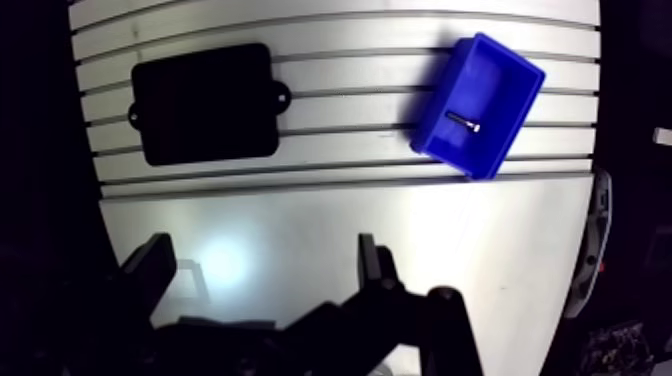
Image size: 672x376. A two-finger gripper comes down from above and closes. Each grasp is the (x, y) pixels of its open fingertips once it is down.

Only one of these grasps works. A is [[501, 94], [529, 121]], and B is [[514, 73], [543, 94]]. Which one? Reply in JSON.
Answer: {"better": "A", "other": "off_balance"}

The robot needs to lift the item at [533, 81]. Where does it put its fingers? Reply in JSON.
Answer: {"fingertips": [[490, 113], [526, 128]]}

